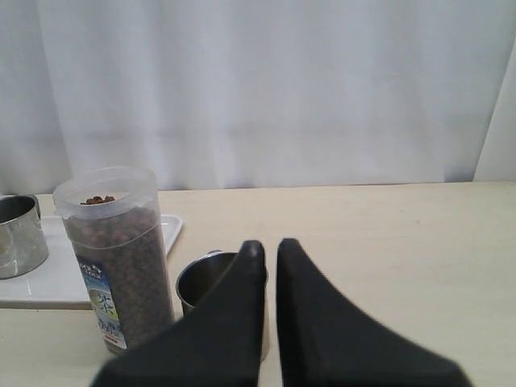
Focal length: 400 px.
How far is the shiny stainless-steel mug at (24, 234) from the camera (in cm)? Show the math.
Real size ≈ 10.6 cm
Endpoints: (24, 195), (24, 273)
Size in the image = 273 − 195 = 78 px
Distance = focal length × real size / size in the image = 400 × 10.6 / 78 = 54.4 cm
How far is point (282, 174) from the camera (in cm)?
72.3
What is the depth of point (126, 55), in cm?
64.5
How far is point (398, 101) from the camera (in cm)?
64.7
